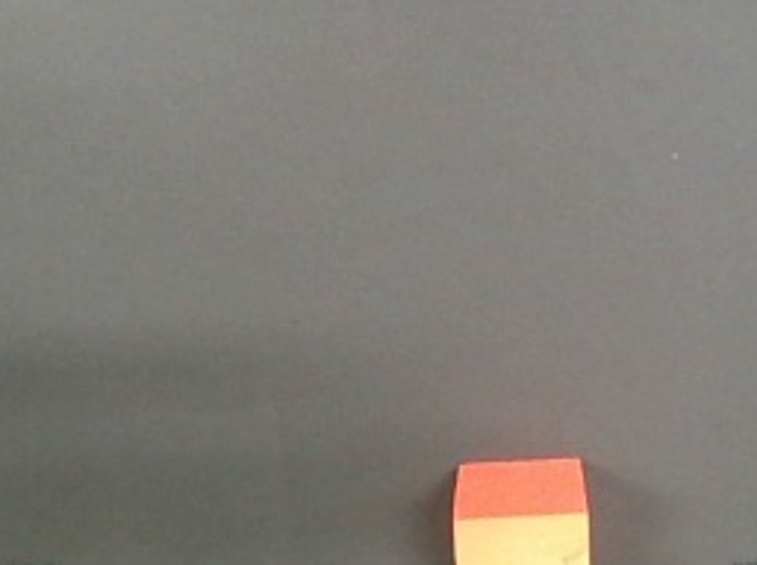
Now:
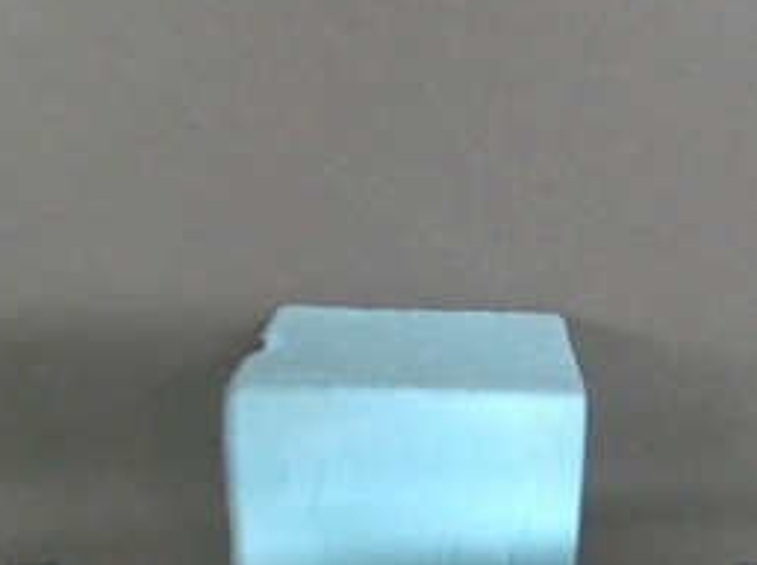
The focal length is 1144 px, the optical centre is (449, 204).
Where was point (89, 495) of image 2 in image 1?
[302, 158]
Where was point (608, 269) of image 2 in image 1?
[543, 63]
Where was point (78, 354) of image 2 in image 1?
[300, 91]
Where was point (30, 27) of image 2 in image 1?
out of view
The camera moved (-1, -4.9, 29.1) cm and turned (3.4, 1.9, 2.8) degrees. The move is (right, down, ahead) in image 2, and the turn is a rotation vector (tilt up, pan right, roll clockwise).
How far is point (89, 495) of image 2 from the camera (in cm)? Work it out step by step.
In image 1: (302, 158)
Lens distortion: small
Without the rotation = (302, 158) rotated by (-3.4, -1.9, -2.8) degrees = (263, 234)
Parallax in y = 234 − 495 = -261 px
Pixels from centre = 234 − 204 = 30 px
Depth = (focal length × move down − pixels from centre × move ahead) / parallax = (1144 × (-4.9) − 30 × 29.1) / (-261) = (-5605.6 − 873) / (-261) = -6478.6 / (-261) = 24.8 cm
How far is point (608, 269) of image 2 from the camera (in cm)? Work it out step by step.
In image 1: (543, 63)
Lens distortion: small
Without the rotation = (543, 63) rotated by (-3.4, -1.9, -2.8) degrees = (499, 128)
Parallax in y = 128 − 269 = -141 px
Pixels from centre = 128 − 204 = -76 px
Depth = (focal length × move down − pixels from centre × move ahead) / parallax = (1144 × (-4.9) − (-76) × 29.1) / (-141) = (-5605.6 − (-2211.6)) / (-141) = -3394 / (-141) = 24.1 cm
